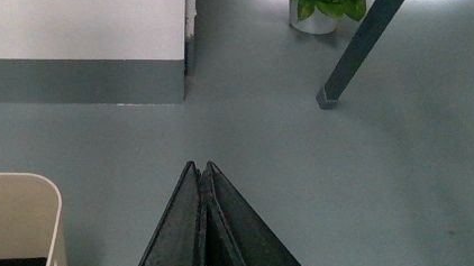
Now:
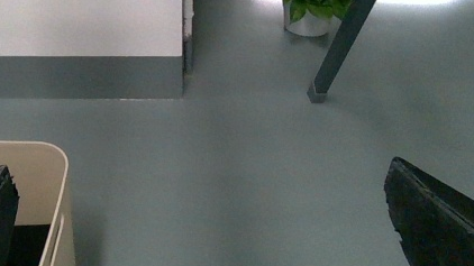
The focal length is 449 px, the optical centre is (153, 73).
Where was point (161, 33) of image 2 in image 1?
[162, 34]
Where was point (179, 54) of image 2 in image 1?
[180, 57]
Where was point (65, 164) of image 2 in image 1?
[59, 201]
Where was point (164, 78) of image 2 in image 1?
[164, 82]
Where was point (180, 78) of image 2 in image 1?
[181, 82]
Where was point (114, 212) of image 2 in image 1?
[113, 235]
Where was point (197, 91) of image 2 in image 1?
[200, 95]
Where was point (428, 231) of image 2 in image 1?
on the gripper
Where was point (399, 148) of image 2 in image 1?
[415, 161]
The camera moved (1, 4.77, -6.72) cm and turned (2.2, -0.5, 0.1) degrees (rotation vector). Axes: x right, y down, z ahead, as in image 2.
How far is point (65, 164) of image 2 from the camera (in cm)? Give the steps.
Same point in image 1: (59, 201)
Lens distortion: small
Corrected for the turn = (59, 201) rotated by (-2.2, 0.5, -0.1) degrees = (62, 220)
Disparity in y = 220 − 164 = 56 px
Pixels from centre = 220 − 73 = 147 px
Depth = (focal length × move down − pixels from centre × move ahead) / disparity = (449 × 4.77 − 147 × (-6.72)) / 56 = (2141.73 − (-987.84)) / 56 = 3129.57 / 56 = 55.9 cm
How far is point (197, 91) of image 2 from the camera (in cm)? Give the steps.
Same point in image 1: (200, 95)
Lens distortion: small
Corrected for the turn = (200, 95) rotated by (-2.2, 0.5, -0.1) degrees = (204, 112)
Disparity in y = 112 − 91 = 21 px
Pixels from centre = 112 − 73 = 39 px
Depth = (focal length × move down − pixels from centre × move ahead) / disparity = (449 × 4.77 − 39 × (-6.72)) / 21 = (2141.73 − (-262.08)) / 21 = 2403.81 / 21 = 114.5 cm
